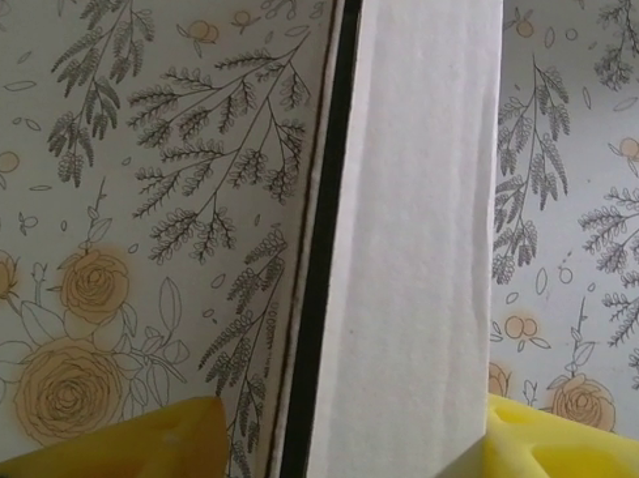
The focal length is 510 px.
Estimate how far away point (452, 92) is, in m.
0.09
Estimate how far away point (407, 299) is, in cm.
7.8
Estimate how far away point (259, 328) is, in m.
0.20
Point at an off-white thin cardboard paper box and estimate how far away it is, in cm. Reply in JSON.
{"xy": [401, 392], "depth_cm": 7.5}
